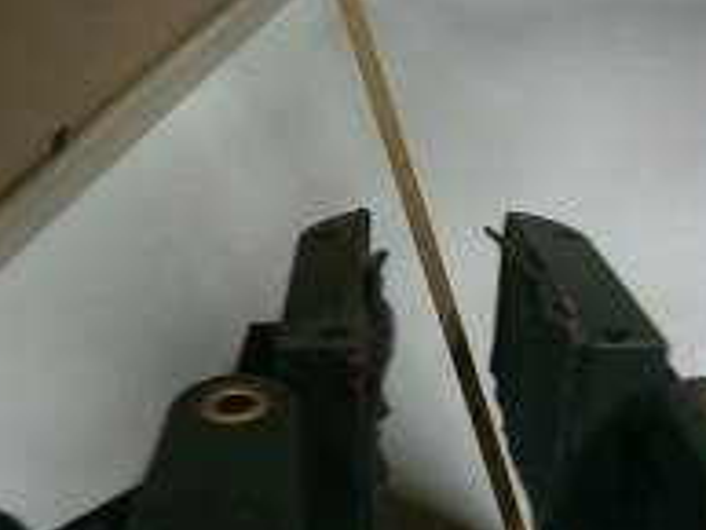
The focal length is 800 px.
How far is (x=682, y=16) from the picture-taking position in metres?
0.259

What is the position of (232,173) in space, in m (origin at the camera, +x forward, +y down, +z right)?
(0.217, -0.025, -0.033)

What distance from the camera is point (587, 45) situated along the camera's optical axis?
0.250 m

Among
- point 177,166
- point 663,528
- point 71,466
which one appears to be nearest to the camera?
point 663,528

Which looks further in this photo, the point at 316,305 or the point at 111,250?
the point at 111,250

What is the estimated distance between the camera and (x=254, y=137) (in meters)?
0.225

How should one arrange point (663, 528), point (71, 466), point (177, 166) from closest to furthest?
point (663, 528) < point (71, 466) < point (177, 166)

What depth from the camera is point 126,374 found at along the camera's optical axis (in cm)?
18.3

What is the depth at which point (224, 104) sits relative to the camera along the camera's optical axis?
0.231 metres

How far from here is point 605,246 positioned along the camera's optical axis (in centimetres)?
20.6

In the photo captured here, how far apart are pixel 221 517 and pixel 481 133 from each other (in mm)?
184

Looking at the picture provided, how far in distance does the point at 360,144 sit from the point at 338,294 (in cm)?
14.2

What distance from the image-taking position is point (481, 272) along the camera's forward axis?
0.201 meters

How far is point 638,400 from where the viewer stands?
0.250 feet

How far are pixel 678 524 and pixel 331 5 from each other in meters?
0.219

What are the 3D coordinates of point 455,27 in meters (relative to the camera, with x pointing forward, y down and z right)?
(0.253, -0.076, 0.033)

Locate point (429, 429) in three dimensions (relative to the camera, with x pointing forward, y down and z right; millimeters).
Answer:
(177, 37, 17)

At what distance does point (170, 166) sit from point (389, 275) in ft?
0.226

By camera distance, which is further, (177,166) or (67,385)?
(177,166)

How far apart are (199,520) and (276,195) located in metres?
0.160

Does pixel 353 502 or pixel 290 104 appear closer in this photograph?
pixel 353 502

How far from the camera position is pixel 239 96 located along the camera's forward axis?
23.3 centimetres

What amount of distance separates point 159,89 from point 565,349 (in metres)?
0.168
